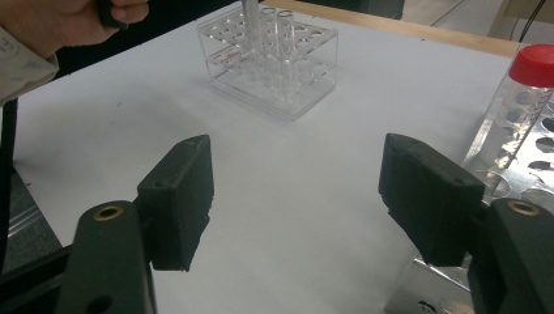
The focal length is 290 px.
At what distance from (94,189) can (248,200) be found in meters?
0.155

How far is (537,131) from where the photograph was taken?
0.569 feet

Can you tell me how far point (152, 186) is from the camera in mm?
70

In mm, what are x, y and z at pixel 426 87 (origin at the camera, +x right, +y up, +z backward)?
(180, 84, -340)

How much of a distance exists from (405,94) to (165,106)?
296 millimetres

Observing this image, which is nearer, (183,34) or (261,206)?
(261,206)

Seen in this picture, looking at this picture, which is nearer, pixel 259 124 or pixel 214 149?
pixel 214 149

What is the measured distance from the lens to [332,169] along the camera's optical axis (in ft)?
0.868

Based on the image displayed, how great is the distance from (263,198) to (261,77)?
14.4cm

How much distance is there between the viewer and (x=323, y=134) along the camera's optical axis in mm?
299

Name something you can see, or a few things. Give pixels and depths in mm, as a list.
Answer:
- red-capped tube (521, 98): 131 mm

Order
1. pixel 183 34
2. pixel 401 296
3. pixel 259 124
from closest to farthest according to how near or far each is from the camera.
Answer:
pixel 401 296, pixel 259 124, pixel 183 34

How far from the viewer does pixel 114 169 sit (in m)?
0.292

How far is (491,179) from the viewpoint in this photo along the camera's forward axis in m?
0.154

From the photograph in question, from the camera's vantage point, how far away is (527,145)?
0.166 meters

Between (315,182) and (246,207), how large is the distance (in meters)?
0.065

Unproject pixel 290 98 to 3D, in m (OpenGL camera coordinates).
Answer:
(0.015, 0.063, -0.311)

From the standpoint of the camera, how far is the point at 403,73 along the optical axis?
36.4cm
